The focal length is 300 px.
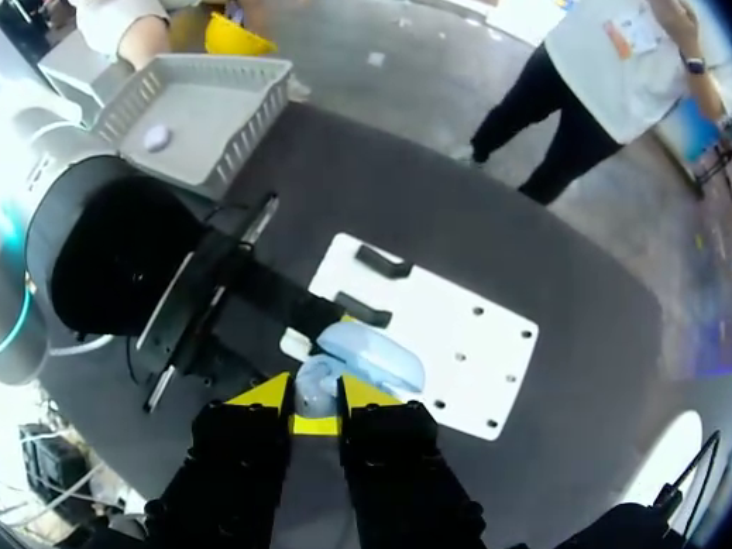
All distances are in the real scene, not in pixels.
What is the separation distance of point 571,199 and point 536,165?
0.260 m

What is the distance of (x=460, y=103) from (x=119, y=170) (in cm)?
169.3

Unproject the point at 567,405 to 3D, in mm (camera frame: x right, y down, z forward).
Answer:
(296, 185, 326)

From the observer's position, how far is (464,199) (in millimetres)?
390

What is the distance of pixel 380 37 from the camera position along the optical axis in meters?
1.518

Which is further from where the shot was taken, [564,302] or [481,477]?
[564,302]

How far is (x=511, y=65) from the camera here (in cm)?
153.5

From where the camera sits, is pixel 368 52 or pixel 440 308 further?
pixel 368 52

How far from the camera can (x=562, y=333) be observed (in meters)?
0.351

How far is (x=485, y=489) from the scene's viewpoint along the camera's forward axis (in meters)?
0.295

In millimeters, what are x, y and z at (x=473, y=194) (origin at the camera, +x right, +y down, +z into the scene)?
(154, -112, 394)

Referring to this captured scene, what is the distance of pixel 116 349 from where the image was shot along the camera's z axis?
0.304m

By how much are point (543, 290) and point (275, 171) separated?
0.408 m

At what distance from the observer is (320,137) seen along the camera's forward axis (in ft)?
1.319

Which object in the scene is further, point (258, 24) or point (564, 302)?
point (258, 24)

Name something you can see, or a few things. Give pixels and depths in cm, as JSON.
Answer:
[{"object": "white board", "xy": [459, 350], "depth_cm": 33.5}, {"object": "small pale earbud", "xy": [313, 385], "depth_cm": 10.4}, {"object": "grey basket", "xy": [254, 110], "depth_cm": 32.2}]

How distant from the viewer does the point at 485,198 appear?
394mm

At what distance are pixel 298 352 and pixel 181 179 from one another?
0.829ft
